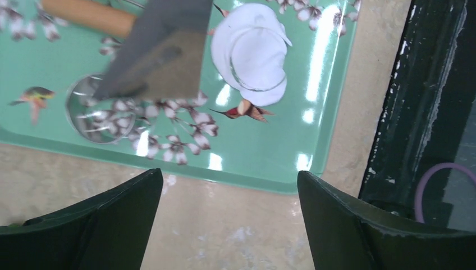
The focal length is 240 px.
How far does the TCP still need to travel forward to reach the level of the green floral rectangular tray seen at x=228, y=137? Report lengths in millimetres. 130 mm.
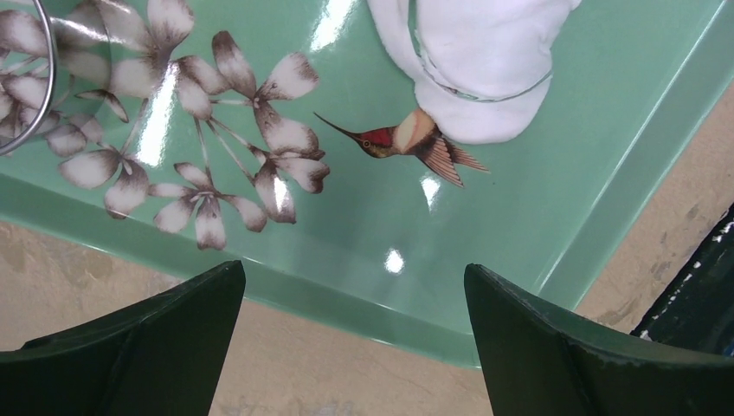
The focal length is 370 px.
How far does the TCP still need to travel forward to reach the level of the green floral rectangular tray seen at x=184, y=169? Report lengths in millimetres. 44 mm.
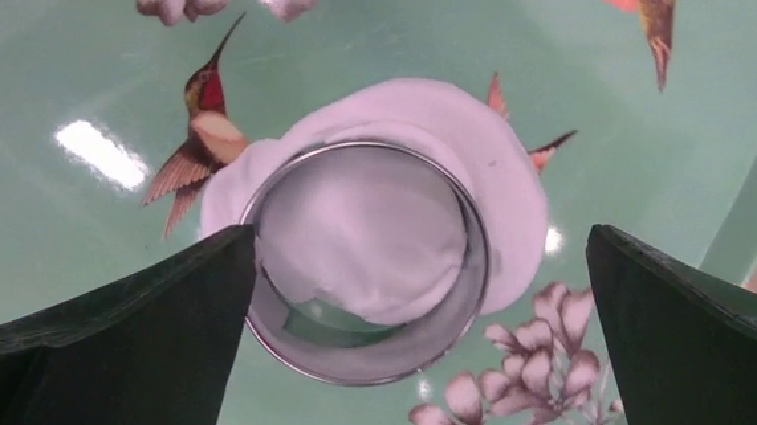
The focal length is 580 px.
How far does the TCP still need to travel forward to reach the level of the green tray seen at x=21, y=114? Report lengths in millimetres. 61 mm.
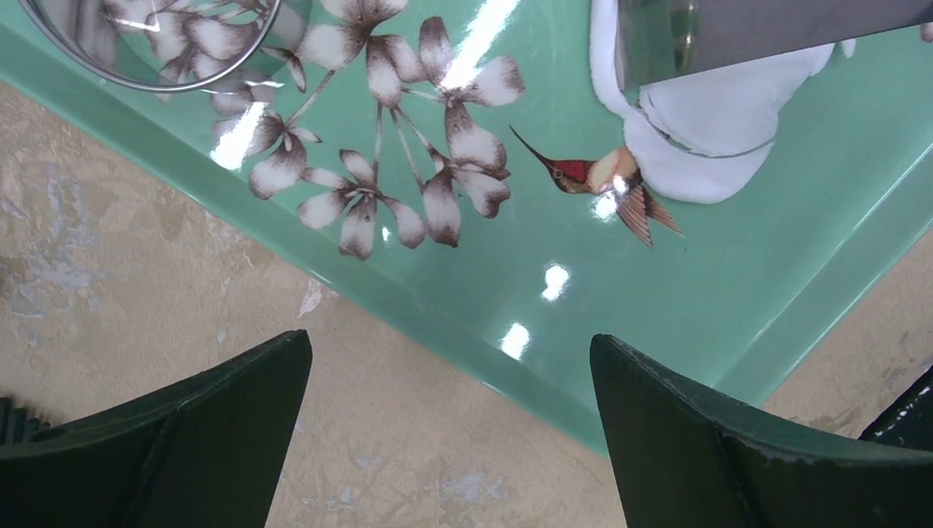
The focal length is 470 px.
How far does the TCP still need to travel forward to reach the level of the green floral rectangular tray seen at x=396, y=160? Report lengths in millimetres. 75 mm.
